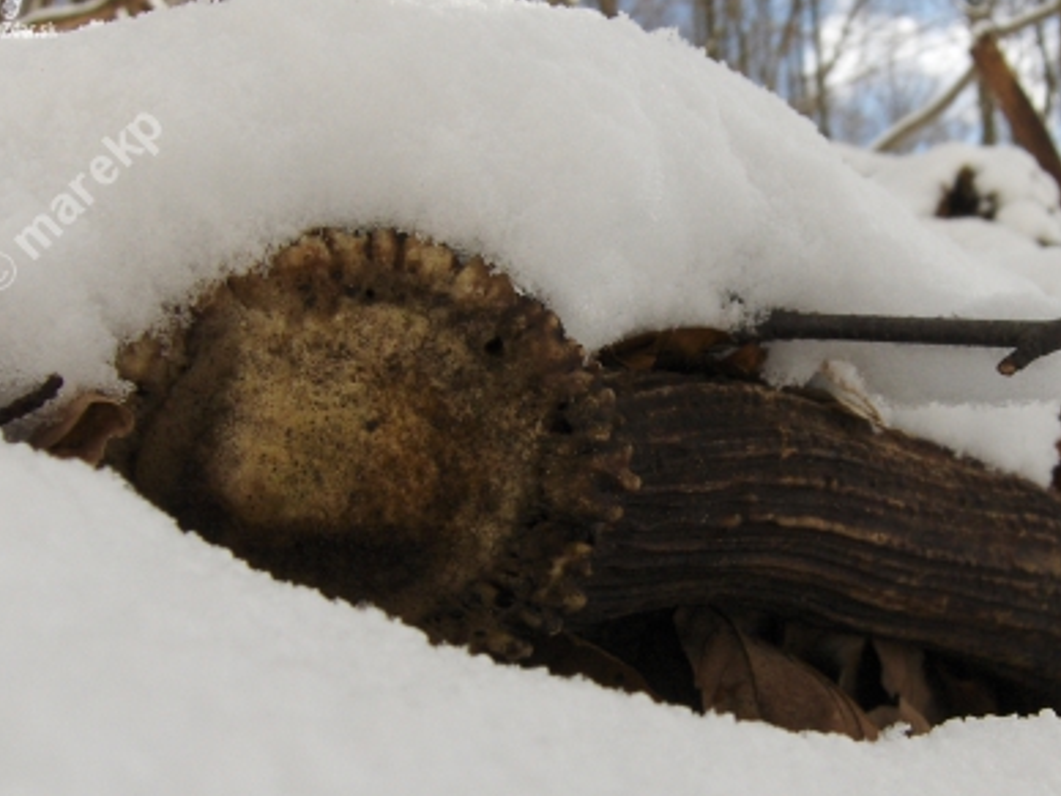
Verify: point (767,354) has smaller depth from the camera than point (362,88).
no
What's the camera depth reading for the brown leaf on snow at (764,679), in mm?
198
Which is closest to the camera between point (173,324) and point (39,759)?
point (39,759)
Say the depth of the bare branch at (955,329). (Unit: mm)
185
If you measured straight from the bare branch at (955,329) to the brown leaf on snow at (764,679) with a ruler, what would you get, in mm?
60
